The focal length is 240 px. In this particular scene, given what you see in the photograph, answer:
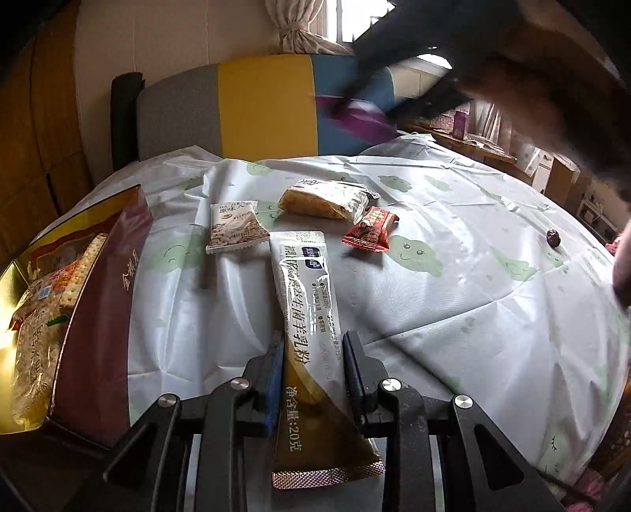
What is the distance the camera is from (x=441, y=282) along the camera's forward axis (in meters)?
0.164

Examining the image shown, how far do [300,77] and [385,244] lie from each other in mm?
918

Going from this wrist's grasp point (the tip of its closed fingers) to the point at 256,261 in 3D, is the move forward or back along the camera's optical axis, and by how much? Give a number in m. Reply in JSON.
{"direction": "forward", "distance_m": 0.045}

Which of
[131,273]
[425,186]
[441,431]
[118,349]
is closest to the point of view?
[441,431]

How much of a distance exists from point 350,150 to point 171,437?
1032 millimetres

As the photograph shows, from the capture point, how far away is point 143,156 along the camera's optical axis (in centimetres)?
71.7

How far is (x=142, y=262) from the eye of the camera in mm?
176

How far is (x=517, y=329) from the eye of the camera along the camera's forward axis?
12.4cm

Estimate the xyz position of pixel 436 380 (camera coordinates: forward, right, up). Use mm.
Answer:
(105, 63, -55)

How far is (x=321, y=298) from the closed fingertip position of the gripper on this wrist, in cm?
2.2

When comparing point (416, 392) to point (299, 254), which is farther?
point (299, 254)

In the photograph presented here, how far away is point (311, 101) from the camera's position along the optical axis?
766 millimetres

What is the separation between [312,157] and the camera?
0.420 metres

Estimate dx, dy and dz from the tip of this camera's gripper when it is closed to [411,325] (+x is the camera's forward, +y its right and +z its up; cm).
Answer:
(0.4, 5.9, 0.4)

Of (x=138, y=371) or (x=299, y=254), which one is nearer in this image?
(x=138, y=371)

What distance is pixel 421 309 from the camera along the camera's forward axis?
5.69 inches

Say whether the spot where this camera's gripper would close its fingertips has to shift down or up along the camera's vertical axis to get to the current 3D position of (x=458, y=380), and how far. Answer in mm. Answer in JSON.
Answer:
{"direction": "down", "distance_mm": 22}

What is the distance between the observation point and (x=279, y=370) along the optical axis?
0.293ft

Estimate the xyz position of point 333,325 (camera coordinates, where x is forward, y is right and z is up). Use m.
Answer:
(0.120, 0.010, -0.026)

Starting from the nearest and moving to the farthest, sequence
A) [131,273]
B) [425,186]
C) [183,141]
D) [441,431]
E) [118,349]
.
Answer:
1. [441,431]
2. [118,349]
3. [131,273]
4. [425,186]
5. [183,141]

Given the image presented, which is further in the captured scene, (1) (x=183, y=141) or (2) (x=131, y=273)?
(1) (x=183, y=141)

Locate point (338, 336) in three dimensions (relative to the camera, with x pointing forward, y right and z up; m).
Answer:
(0.116, 0.012, -0.031)

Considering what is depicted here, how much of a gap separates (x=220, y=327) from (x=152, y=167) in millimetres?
513

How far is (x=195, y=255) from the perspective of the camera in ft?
0.623

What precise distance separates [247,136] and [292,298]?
0.887 m

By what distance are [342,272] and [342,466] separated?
0.126 m

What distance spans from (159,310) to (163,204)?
0.638 ft
